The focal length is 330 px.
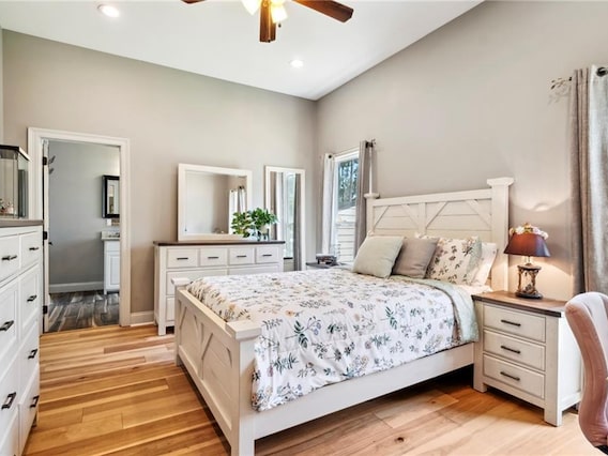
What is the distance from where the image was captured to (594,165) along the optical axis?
2068 millimetres

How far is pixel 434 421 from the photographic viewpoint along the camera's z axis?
6.53 ft

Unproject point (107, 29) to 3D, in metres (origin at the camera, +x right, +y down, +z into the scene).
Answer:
(-1.93, -1.95, 3.27)

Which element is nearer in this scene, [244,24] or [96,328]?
[244,24]

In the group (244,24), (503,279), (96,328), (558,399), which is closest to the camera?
(558,399)

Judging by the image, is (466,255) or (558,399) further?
(466,255)

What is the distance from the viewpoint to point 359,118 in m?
4.26

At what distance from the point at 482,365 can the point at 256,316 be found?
1.75 meters

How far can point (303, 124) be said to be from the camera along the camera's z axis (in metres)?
5.04

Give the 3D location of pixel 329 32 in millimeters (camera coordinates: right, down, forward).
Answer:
(250, -1930, 3258)

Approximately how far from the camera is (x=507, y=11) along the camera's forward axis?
2.66 m

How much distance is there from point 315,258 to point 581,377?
3.49 m

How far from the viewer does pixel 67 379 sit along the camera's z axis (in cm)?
252

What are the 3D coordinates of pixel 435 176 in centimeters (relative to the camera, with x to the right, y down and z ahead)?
(131, -52, 328)

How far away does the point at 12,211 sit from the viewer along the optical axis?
2.22 meters

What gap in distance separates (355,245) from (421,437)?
8.16ft

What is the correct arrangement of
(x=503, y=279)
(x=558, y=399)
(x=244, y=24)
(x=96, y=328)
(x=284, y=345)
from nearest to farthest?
(x=284, y=345) → (x=558, y=399) → (x=503, y=279) → (x=244, y=24) → (x=96, y=328)

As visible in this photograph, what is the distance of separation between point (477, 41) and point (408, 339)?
8.65 feet

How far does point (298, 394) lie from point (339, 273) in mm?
1493

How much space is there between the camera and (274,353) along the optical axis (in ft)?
5.23

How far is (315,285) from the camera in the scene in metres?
2.42

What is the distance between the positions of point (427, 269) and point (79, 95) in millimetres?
4029

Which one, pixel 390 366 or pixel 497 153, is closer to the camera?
pixel 390 366
